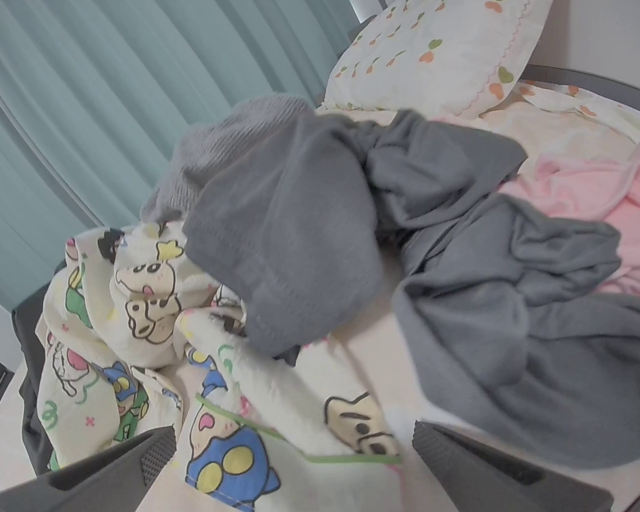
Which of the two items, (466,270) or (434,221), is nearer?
(466,270)

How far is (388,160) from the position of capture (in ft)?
0.387

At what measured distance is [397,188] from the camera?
0.383 ft

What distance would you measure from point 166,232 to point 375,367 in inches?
7.05

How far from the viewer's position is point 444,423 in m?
0.079

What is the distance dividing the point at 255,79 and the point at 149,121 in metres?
0.530

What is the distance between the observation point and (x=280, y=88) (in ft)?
3.631

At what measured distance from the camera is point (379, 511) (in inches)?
2.34

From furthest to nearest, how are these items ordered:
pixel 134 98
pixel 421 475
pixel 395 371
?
pixel 134 98 > pixel 395 371 > pixel 421 475

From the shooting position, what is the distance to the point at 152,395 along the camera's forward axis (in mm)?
139

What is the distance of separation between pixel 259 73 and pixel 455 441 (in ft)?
4.382

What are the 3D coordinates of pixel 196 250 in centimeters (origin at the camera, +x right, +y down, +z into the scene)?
(-6.6, -0.4, 12.7)

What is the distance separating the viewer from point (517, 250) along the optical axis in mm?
94

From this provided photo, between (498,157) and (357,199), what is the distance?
3.93 inches

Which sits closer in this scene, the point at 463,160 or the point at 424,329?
the point at 424,329

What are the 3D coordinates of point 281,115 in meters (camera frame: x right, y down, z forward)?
(-0.027, -0.109, 0.187)

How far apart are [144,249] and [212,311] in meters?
0.076

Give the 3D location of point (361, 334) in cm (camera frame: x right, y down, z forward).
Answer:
(2.1, 3.9, 12.4)

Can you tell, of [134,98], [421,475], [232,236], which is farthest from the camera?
[134,98]

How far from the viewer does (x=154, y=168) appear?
1116 millimetres

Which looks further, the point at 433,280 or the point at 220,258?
the point at 220,258

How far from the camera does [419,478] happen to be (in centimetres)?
6.7

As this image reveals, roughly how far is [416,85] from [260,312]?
0.376 m
